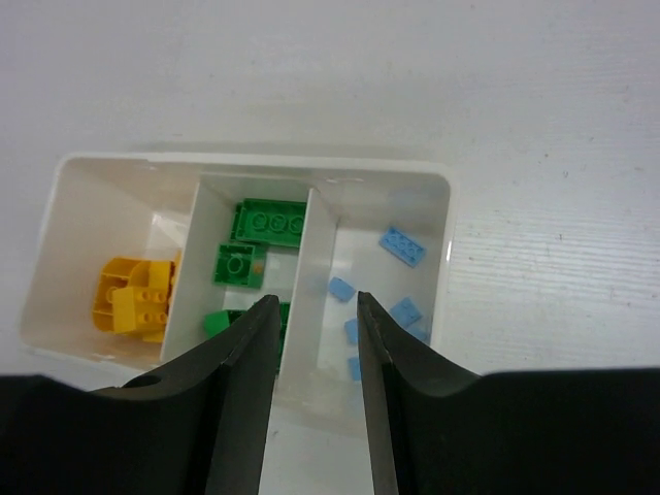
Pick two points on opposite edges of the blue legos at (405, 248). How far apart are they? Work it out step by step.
Actual size ≈ 3.3 cm
Endpoints: (384, 234), (421, 260)
Size in pixels = √((421 - 384)² + (260 - 234)²) = 45 px
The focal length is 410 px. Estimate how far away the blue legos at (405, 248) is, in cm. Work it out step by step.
Depth = focal length · actual size / size in pixels = 410 · 3.3 / 45 = 30.1 cm
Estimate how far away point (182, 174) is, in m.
0.28
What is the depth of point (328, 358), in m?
0.30
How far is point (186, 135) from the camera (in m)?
0.38
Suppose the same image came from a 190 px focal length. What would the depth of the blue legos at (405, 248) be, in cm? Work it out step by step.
Depth = focal length · actual size / size in pixels = 190 · 3.3 / 45 = 13.9 cm
